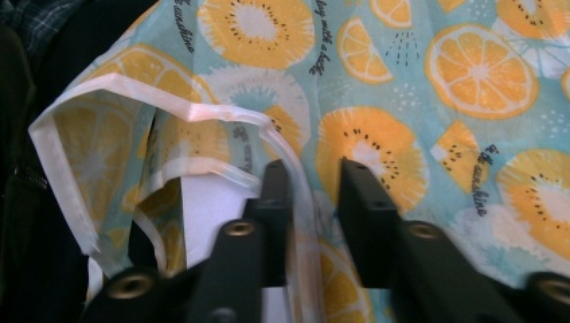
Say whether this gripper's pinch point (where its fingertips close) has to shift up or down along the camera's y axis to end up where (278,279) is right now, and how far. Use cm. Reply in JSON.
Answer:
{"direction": "down", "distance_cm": 2.5}

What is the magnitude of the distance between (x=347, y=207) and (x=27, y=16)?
10.56 inches

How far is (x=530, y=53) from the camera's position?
0.153 meters

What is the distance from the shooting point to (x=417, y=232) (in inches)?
2.77

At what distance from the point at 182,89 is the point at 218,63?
2.3 cm

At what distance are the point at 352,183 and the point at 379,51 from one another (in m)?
0.100

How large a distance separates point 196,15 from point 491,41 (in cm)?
15.6

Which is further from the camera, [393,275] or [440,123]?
[440,123]

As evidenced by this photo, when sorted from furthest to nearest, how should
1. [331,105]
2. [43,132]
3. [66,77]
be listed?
1. [66,77]
2. [331,105]
3. [43,132]

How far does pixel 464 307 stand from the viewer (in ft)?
0.159

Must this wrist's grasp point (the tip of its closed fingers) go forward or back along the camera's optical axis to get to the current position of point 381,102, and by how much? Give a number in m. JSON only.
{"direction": "forward", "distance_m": 0.033}

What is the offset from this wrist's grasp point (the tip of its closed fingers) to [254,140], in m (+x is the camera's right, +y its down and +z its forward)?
(-0.021, -0.015, 0.012)

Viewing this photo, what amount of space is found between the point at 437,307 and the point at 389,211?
2.8 centimetres

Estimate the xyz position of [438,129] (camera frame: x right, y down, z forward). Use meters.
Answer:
(0.077, -0.016, 0.145)

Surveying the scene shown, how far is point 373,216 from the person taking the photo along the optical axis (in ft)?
0.244

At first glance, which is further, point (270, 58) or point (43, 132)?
point (270, 58)

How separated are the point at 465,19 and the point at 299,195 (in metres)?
0.148

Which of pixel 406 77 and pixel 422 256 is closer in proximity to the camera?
pixel 422 256

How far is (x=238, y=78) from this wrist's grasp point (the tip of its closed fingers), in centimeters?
5.9

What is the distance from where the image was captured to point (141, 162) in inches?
5.12

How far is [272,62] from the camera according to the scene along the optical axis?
14.1 cm

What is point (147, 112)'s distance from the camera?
131 millimetres

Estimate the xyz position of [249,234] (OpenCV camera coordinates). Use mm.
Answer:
(-8, 17, 68)

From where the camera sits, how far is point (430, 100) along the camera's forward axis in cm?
15.2

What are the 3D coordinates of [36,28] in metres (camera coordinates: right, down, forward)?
(-0.180, -0.096, 0.211)

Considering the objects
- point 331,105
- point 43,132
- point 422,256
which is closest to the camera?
point 422,256

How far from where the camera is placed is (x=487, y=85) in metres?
0.151
